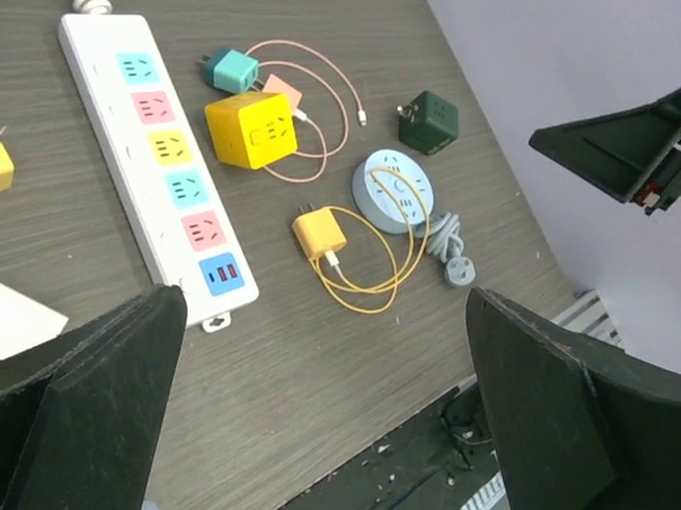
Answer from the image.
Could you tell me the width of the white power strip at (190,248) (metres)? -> Around 0.081 metres
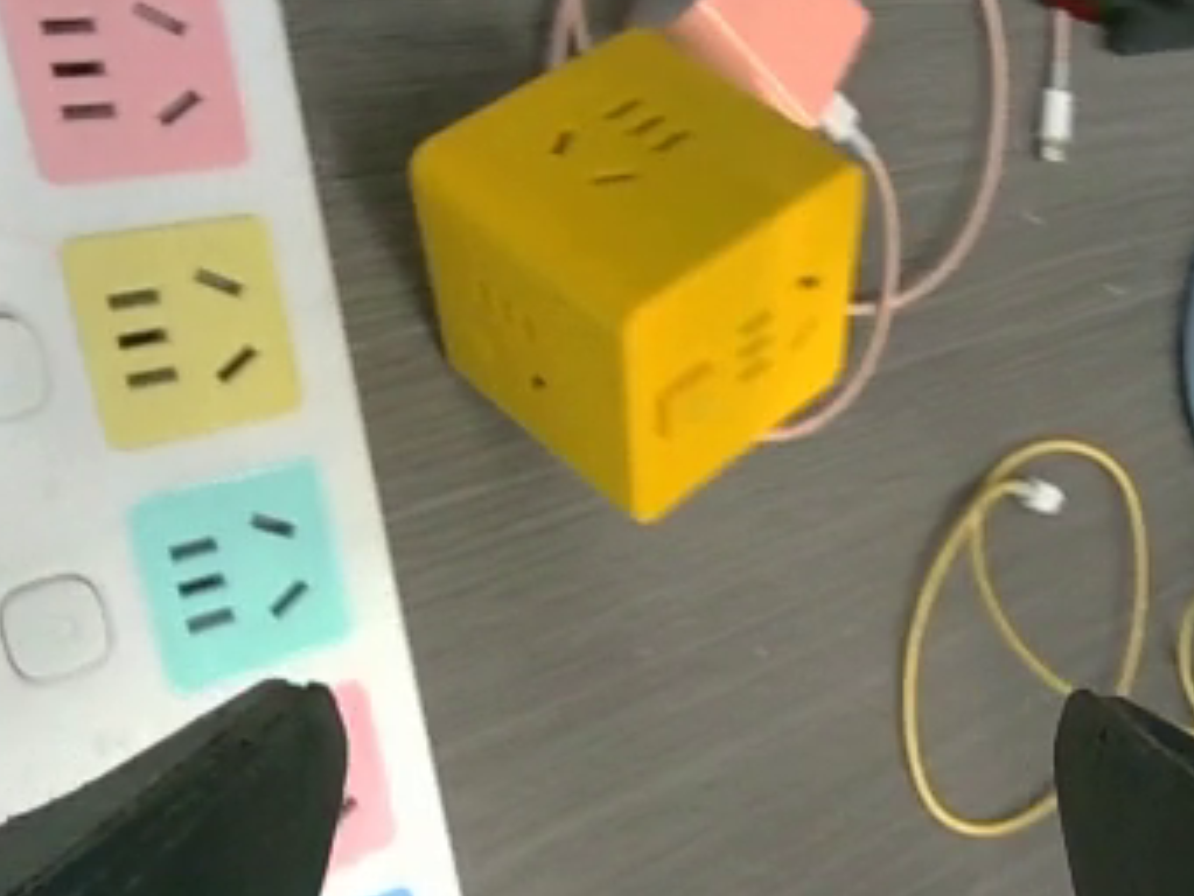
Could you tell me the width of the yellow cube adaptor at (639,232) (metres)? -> Around 0.085 metres
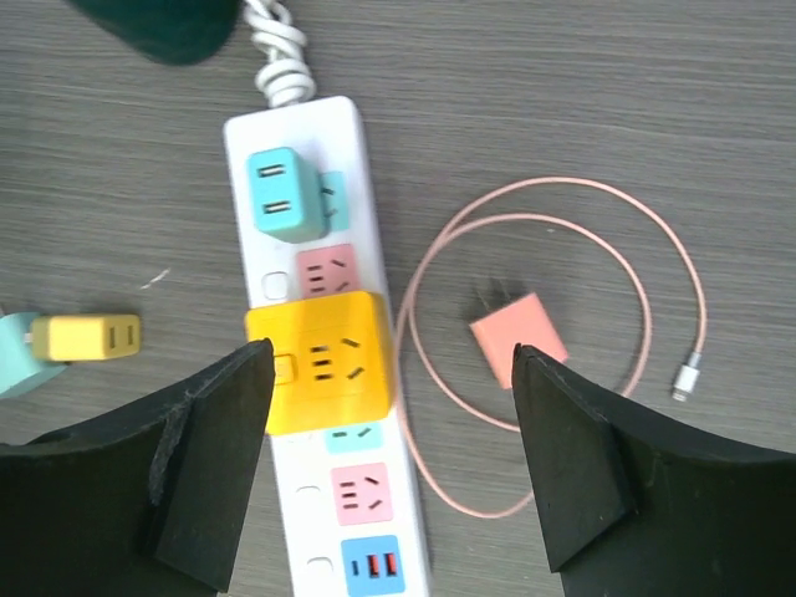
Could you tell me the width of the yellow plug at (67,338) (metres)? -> Around 0.026 metres
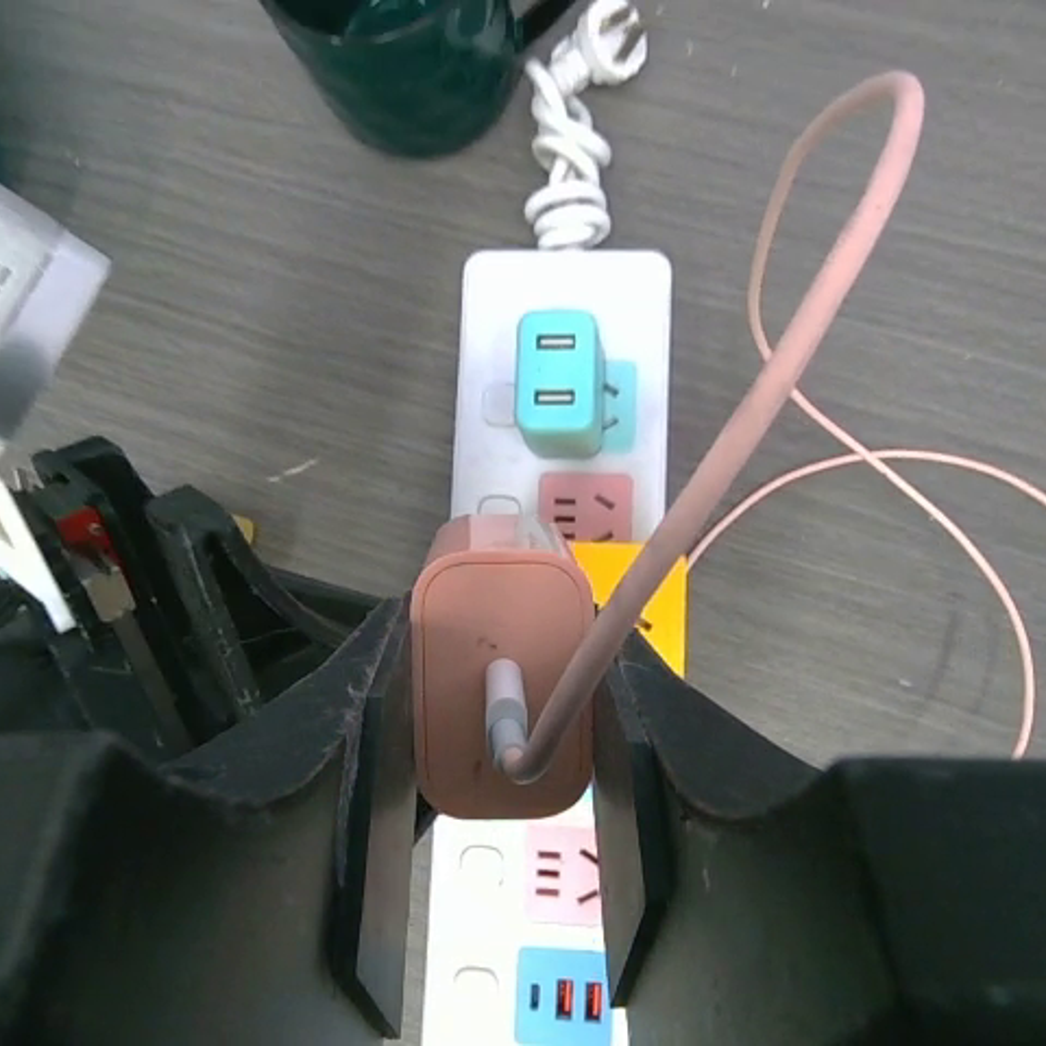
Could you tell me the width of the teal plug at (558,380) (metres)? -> Around 0.027 metres
